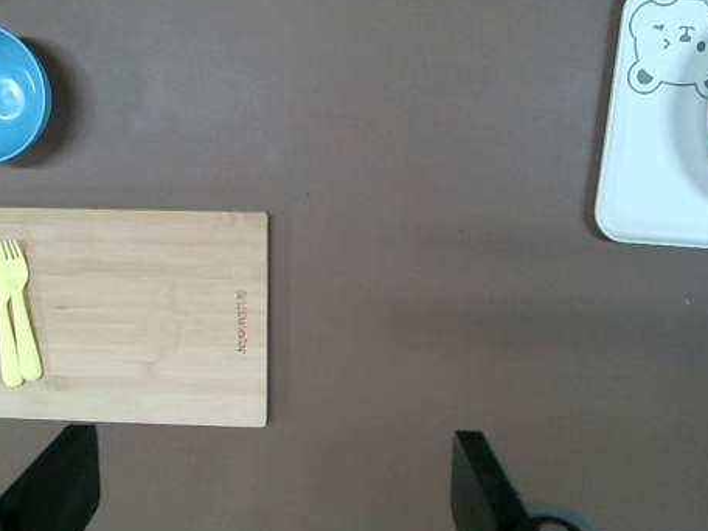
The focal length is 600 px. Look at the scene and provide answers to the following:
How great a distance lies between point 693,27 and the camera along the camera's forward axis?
2.021 feet

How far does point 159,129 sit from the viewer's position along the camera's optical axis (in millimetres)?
613

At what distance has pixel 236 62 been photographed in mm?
604

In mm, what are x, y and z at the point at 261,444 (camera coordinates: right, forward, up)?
(-105, 684, -202)

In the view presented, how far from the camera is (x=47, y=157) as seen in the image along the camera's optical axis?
2.010 ft

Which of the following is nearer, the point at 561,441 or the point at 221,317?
the point at 221,317

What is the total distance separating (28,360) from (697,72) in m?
0.77

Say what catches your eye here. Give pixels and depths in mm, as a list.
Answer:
- wooden cutting board (114,317): 637 mm

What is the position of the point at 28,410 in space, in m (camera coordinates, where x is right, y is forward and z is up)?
(-0.365, 0.656, -0.163)

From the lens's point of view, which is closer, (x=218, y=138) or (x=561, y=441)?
(x=218, y=138)

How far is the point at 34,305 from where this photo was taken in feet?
2.07

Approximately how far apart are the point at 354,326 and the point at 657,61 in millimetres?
415

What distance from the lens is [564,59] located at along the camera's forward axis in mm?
619

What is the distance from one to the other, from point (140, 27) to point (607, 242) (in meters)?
0.54

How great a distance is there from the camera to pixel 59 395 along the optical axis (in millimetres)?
653

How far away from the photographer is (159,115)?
0.61 meters

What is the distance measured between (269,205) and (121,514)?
1.317ft

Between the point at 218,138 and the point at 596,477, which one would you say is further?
the point at 596,477
